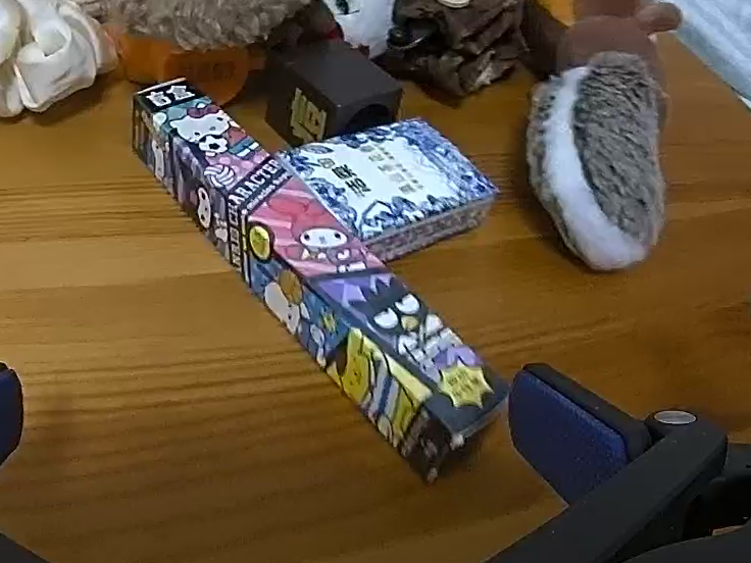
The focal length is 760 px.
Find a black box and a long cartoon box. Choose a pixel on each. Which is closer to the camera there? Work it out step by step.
Black box: at (331, 104), depth ≈ 26.3 cm
Long cartoon box: at (320, 277), depth ≈ 20.9 cm
Depths: 20.9 < 26.3
Closer: long cartoon box
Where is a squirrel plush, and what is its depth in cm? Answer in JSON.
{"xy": [601, 124], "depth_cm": 24.5}
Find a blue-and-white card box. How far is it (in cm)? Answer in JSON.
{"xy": [387, 186], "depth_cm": 24.4}
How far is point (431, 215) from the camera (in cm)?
24.1
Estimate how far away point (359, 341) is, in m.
0.20
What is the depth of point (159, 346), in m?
0.21
